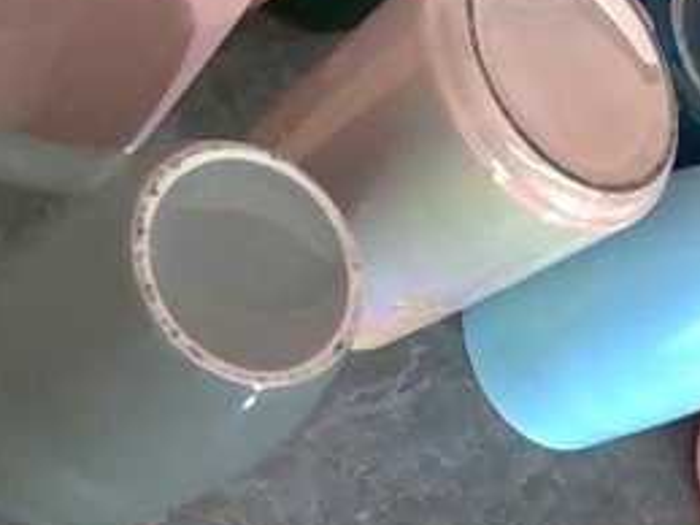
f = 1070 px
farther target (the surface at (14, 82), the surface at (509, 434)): The surface at (509, 434)
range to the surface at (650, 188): 269 mm
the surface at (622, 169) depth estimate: 266 mm
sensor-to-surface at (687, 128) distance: 355 mm
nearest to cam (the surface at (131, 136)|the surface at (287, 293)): The surface at (287, 293)
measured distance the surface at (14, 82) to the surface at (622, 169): 153 mm
